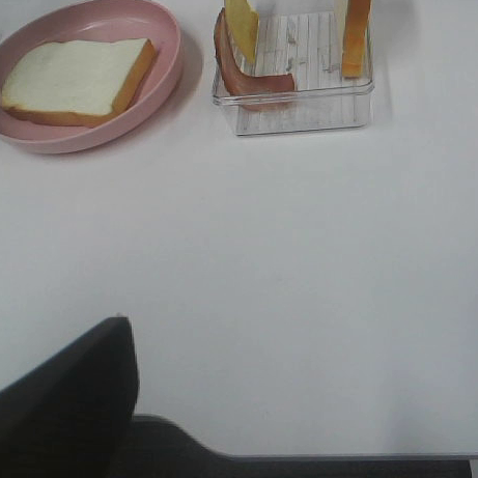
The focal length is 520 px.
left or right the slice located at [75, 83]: Left
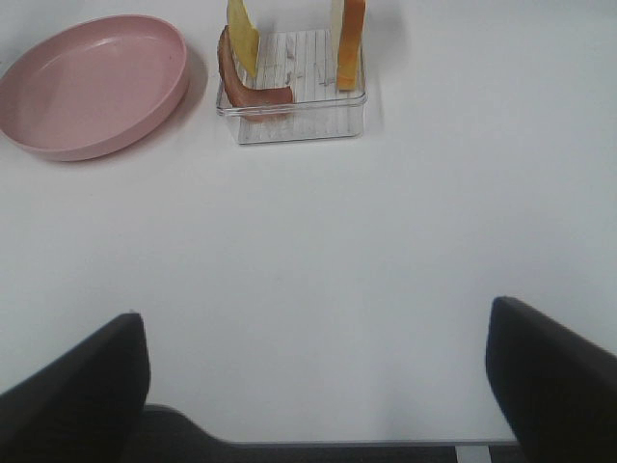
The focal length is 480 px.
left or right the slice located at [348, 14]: Right
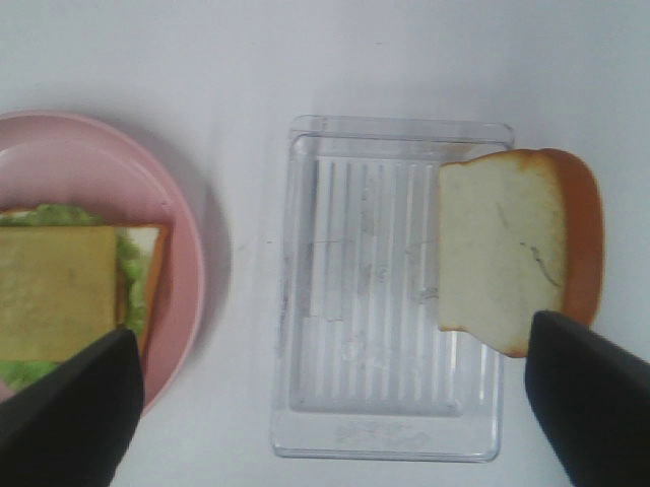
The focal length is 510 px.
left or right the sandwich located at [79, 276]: Left
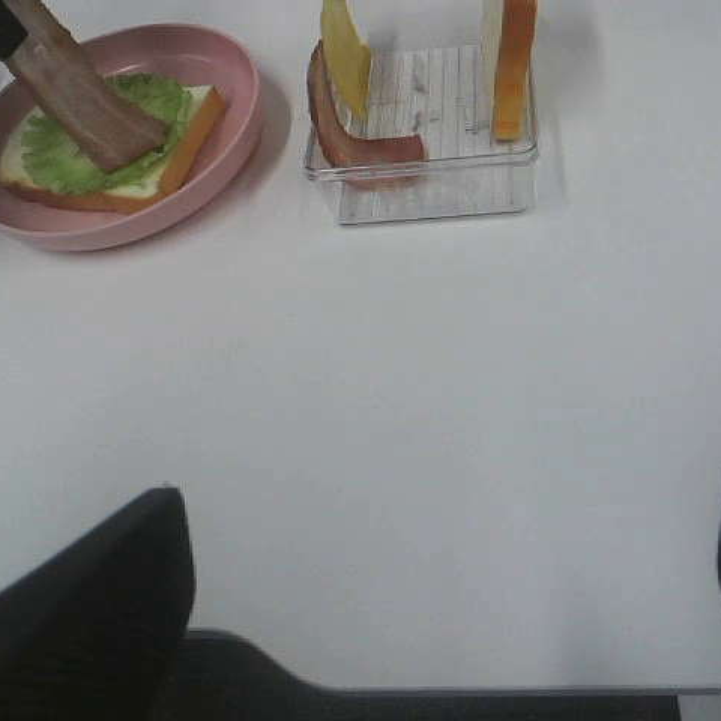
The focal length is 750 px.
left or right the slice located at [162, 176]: Left
